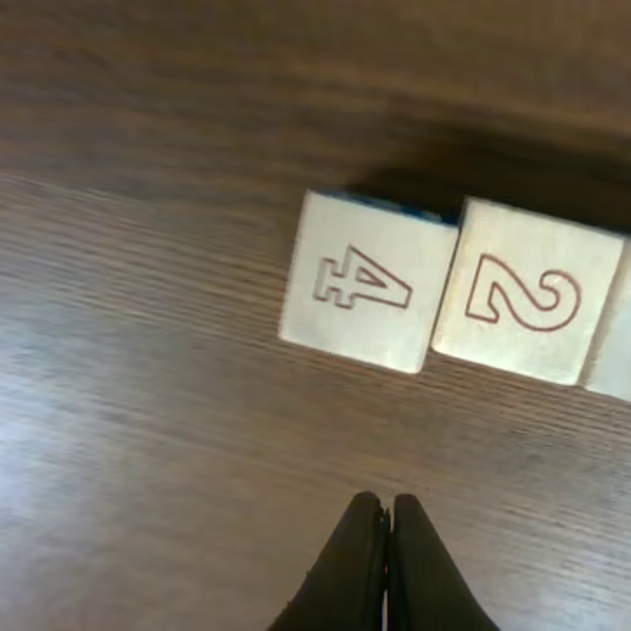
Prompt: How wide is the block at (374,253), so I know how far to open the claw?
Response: 3.0 cm

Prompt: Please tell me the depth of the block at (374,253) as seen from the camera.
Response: 11.0 cm

